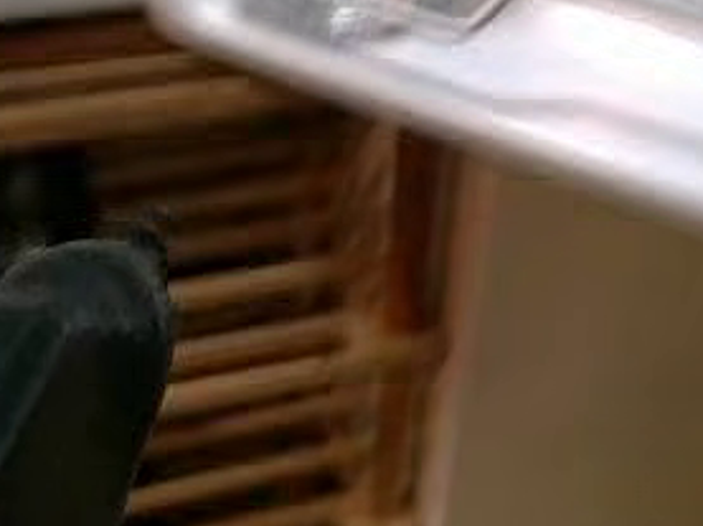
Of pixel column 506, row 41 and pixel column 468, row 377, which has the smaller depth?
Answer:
Pixel column 506, row 41
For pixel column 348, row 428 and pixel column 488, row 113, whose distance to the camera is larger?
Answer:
Pixel column 348, row 428
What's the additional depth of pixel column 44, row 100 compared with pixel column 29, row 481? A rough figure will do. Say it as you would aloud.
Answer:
Thirty-six centimetres
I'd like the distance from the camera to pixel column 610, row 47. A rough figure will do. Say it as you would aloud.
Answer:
Twenty-nine centimetres
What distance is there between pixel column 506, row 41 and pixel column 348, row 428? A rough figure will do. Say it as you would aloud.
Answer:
Forty-two centimetres
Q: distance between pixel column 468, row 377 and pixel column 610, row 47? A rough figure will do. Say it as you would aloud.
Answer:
Thirty centimetres
